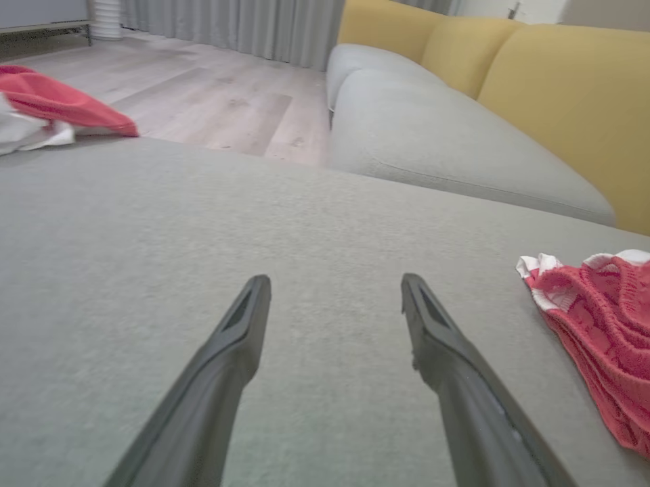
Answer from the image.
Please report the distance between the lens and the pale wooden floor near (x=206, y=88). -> 200.8 centimetres
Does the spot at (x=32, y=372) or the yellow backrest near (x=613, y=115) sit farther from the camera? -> the yellow backrest near (x=613, y=115)
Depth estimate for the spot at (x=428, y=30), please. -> 239.5 centimetres
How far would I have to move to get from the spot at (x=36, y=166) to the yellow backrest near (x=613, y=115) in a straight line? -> 107.2 centimetres
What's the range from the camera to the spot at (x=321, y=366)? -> 16.9 centimetres
